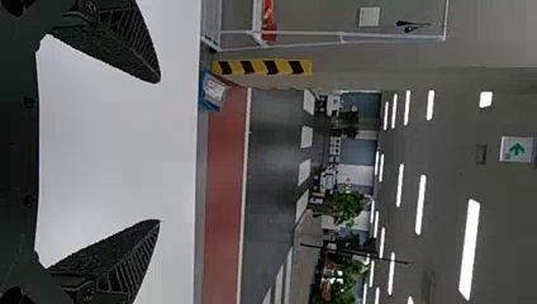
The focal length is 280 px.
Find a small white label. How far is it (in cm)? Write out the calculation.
Pixel: (517, 146)
Endpoints: (517, 137), (517, 161)
Size in the image = 161 - 137 = 24 px
Physical size ≈ 21.3 cm
Distance from the camera = focal length × physical size / size in the image = 280 × 21.3 / 24 = 248.5 cm
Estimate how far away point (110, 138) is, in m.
0.344
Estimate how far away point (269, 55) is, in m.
2.048
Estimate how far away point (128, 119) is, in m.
0.370
